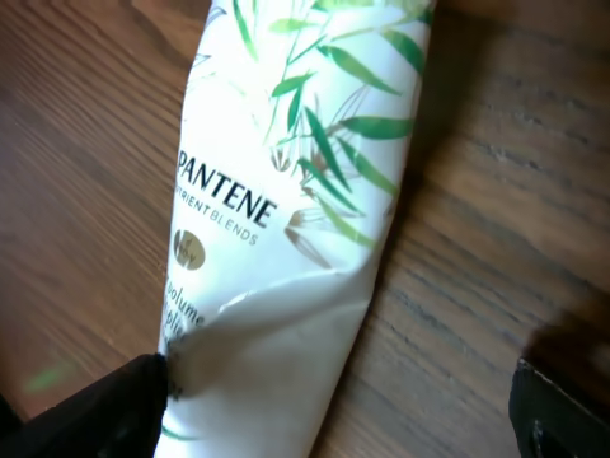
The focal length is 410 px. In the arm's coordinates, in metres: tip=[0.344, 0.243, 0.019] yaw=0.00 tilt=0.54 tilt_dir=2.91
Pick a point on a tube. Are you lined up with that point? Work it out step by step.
Tube: pixel (303, 90)
Where the gripper would land: (382, 328)
Gap right in the image ≈ -0.007 m
Gap up in the image ≈ 0.063 m
Image right, in the arm's axes = (cos(yaw), sin(yaw)) = (cos(0.00), sin(0.00)) = (1.000, 0.000)
Image up, in the arm's axes = (-sin(yaw), cos(yaw)) = (0.000, 1.000)
Move = gap right × image right + gap up × image up = -0.007 × (1.000, 0.000) + 0.063 × (0.000, 1.000) = (-0.007, 0.063) m
Target = tip + move = (0.344, 0.243) + (-0.007, 0.063) = (0.337, 0.306) m
Distance to move = √((-0.007)² + 0.063²) = 0.063 m
Lined up (within 0.02 m)? 0.063 ≥ 0.02, so no
